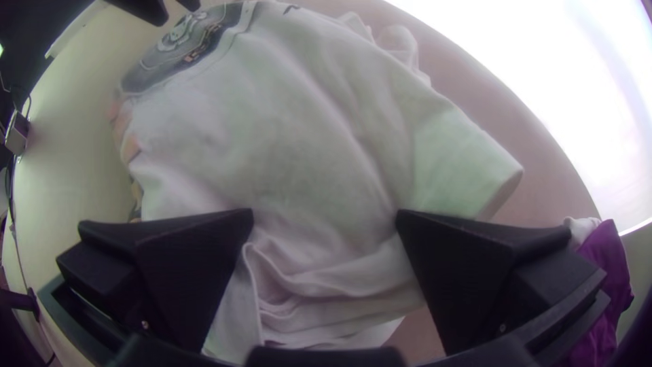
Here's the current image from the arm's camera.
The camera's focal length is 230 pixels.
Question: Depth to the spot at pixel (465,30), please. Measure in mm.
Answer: approx. 286 mm

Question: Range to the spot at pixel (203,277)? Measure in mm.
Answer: approx. 61 mm

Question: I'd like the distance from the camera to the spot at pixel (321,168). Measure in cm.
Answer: approx. 10.0 cm

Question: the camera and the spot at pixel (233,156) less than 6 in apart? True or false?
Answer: true

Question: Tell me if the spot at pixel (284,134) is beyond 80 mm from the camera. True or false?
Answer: true

